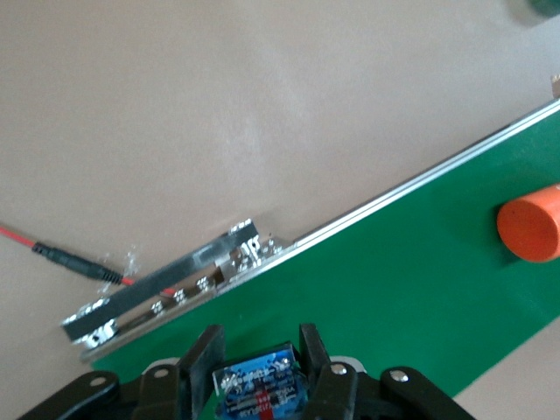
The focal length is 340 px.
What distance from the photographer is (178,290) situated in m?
0.205

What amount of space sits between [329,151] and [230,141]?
0.083 m

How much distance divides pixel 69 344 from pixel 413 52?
0.368 m

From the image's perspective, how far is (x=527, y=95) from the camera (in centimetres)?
34.4

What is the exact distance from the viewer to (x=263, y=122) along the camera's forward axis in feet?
0.892

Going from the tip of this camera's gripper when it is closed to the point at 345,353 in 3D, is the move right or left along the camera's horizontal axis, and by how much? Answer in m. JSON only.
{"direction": "right", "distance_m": 0.050}

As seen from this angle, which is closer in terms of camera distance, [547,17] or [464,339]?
[464,339]

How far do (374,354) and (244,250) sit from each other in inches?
4.35

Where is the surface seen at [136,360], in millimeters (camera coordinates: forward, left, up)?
(187, 81, -81)

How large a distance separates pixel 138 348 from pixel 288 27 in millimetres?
258

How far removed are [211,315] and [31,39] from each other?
222 millimetres

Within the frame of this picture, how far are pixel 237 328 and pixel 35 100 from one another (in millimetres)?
206

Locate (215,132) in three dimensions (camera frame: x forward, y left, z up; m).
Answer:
(0.262, 0.052, 0.063)

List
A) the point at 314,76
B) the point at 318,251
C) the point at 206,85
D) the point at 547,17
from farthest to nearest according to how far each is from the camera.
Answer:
1. the point at 547,17
2. the point at 314,76
3. the point at 206,85
4. the point at 318,251

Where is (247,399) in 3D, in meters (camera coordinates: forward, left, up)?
(0.128, 0.014, -0.070)

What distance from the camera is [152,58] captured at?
24.9 centimetres

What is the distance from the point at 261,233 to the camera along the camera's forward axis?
273mm

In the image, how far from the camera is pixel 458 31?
0.319 m

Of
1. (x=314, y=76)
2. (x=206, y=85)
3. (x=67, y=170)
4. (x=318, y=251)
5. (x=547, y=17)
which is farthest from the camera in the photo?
(x=547, y=17)

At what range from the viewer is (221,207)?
0.265 meters

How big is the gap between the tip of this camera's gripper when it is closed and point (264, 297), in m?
0.041

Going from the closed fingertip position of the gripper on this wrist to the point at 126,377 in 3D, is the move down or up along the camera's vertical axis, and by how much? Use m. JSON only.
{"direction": "down", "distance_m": 0.029}

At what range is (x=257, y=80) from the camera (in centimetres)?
27.0

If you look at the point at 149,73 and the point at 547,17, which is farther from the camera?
the point at 547,17

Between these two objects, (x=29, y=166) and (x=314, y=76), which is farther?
(x=314, y=76)

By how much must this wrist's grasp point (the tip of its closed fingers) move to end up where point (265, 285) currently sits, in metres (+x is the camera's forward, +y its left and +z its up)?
(0.040, 0.000, 0.019)

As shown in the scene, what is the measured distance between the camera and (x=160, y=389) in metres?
0.103
